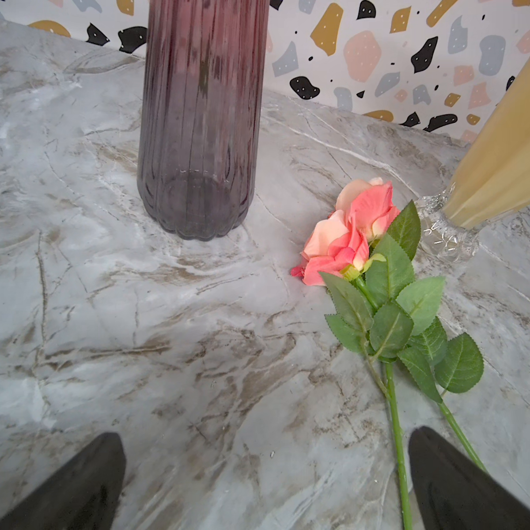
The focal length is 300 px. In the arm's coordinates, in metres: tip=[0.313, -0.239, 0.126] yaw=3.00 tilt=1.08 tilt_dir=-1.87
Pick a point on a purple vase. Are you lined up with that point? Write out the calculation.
Purple vase: pixel (206, 37)
Spot straight below the gripper: (216, 466)
Offset right in the picture ≈ -0.040 m
Offset up in the picture ≈ 0.184 m
Picture right, in the arm's axes = (cos(yaw), sin(yaw)) = (cos(3.00), sin(3.00)) = (-0.990, 0.141)
Picture up, in the arm's axes = (-sin(yaw), cos(yaw)) = (-0.141, -0.990)
Move = offset right × picture right + offset up × picture up = -0.040 × (-0.990, 0.141) + 0.184 × (-0.141, -0.990) = (0.014, -0.188) m
Goal = tip + move = (0.313, -0.239) + (0.014, -0.188) = (0.327, -0.427) m
Length of the move = √(0.014² + (-0.188)²) = 0.189 m
Lined up (within 0.02 m)? 0.189 ≥ 0.02, so no
